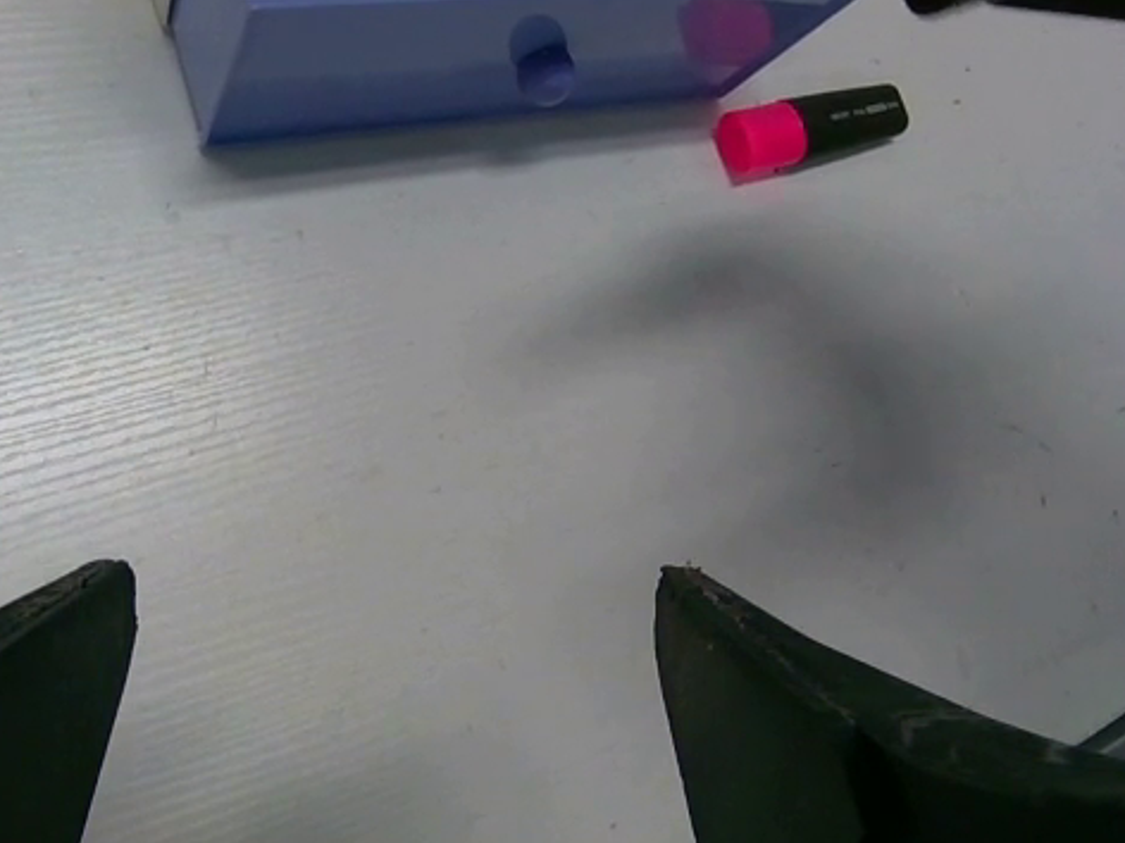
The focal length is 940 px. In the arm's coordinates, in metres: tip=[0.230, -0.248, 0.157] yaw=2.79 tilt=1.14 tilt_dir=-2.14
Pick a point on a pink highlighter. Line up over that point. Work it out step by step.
Pink highlighter: pixel (818, 127)
Going straight down, the gripper lands at: (205, 626)
Gap right in the image ≈ 0.236 m
Gap up in the image ≈ 0.210 m
Image right, in the arm's axes = (cos(yaw), sin(yaw)) = (cos(2.79), sin(2.79)) = (-0.939, 0.344)
Image up, in the arm's axes = (-sin(yaw), cos(yaw)) = (-0.344, -0.939)
Move = gap right × image right + gap up × image up = 0.236 × (-0.939, 0.344) + 0.210 × (-0.344, -0.939) = (-0.294, -0.116) m
Goal = tip + move = (0.230, -0.248) + (-0.294, -0.116) = (-0.064, -0.364) m
Length of the move = √((-0.294)² + (-0.116)²) = 0.316 m
Lined up to begin with (within 0.02 m)? 0.316 ≥ 0.02, so no
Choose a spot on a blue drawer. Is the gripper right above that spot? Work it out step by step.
Blue drawer: pixel (337, 13)
Going straight down, the gripper lands at: (205, 626)
Gap right in the image ≈ 0.010 m
Gap up in the image ≈ 0.156 m
Image right, in the arm's axes = (cos(yaw), sin(yaw)) = (cos(2.79), sin(2.79)) = (-0.939, 0.344)
Image up, in the arm's axes = (-sin(yaw), cos(yaw)) = (-0.344, -0.939)
Move = gap right × image right + gap up × image up = 0.010 × (-0.939, 0.344) + 0.156 × (-0.344, -0.939) = (-0.063, -0.143) m
Goal = tip + move = (0.230, -0.248) + (-0.063, -0.143) = (0.167, -0.391) m
Length of the move = √((-0.063)² + (-0.143)²) = 0.156 m
Lined up (within 0.02 m)? 0.156 ≥ 0.02, so no
